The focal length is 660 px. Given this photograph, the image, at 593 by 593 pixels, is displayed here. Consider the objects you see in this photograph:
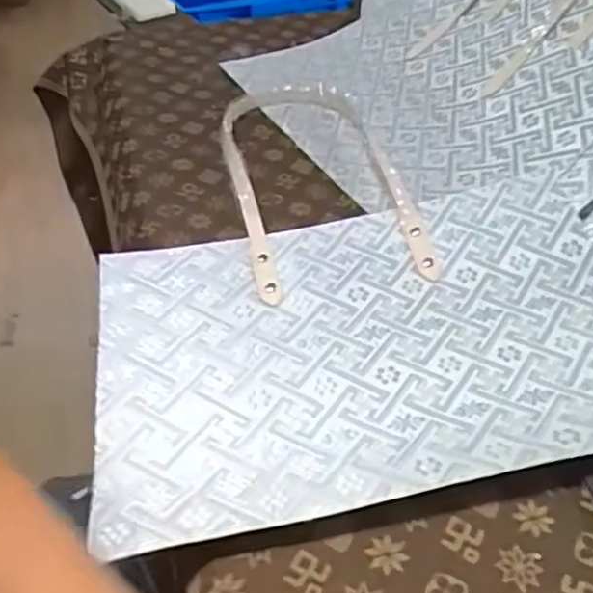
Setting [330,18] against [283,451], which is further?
[330,18]

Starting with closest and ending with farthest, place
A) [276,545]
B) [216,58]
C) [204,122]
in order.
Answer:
[276,545] → [204,122] → [216,58]

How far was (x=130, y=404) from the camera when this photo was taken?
0.457m

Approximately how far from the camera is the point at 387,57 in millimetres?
795

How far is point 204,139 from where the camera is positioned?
681 millimetres

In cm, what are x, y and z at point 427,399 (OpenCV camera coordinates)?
(9.0, 7.1, 45.6)

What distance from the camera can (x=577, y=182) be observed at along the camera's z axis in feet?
1.859

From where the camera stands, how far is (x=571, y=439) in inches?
16.34

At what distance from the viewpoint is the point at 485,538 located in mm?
395

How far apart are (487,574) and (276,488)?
130 mm

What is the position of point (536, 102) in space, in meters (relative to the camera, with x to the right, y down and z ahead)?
(0.233, -0.188, 0.627)

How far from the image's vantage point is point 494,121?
64.8 centimetres

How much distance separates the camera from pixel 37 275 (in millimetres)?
1781

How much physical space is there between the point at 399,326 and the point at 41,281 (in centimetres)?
148.6

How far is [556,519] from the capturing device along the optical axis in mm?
405

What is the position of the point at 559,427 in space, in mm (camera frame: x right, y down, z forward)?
(169, 84, 425)

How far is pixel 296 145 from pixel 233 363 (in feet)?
0.992

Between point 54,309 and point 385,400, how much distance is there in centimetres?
141.3

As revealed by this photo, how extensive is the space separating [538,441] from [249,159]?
0.400 meters

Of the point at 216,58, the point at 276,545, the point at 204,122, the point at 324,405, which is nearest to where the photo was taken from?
the point at 276,545

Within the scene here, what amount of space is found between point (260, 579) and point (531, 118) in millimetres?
480

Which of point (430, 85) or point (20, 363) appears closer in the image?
point (430, 85)

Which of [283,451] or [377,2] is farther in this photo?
[377,2]
